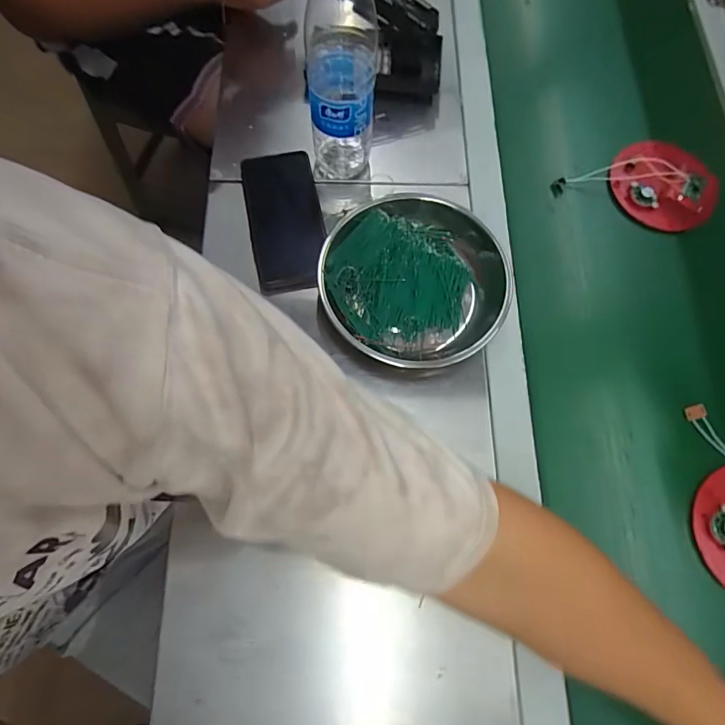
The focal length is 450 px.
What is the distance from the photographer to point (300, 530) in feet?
0.664

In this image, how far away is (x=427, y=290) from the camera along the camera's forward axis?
46.6cm

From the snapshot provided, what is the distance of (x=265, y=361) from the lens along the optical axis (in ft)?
0.587

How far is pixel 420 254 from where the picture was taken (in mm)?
474

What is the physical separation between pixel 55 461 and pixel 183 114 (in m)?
0.854

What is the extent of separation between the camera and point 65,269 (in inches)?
5.19

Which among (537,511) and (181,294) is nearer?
(181,294)

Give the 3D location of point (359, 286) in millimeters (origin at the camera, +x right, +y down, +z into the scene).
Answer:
(-3, -78, 462)

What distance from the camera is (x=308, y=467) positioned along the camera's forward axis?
18.6cm

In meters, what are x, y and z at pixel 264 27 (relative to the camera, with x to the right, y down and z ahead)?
(-0.139, -0.477, 0.644)

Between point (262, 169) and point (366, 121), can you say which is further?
point (262, 169)

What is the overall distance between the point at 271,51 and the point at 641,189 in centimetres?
54.7

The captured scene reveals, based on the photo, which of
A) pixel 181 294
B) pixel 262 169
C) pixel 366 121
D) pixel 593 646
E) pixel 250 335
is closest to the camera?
pixel 181 294

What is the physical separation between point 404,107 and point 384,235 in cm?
23.5

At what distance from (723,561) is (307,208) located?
21.45 inches

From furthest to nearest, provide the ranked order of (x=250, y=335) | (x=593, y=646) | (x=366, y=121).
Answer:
(x=366, y=121) → (x=593, y=646) → (x=250, y=335)

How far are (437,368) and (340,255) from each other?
15.2 cm

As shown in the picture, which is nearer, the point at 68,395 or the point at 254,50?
the point at 68,395

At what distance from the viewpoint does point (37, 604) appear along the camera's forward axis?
15.35 inches

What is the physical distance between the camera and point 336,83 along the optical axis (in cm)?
43.4

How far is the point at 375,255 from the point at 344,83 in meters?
0.161

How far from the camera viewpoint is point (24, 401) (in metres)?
0.129

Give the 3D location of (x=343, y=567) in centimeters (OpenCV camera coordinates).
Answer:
(-0.9, 10.3, 22.7)
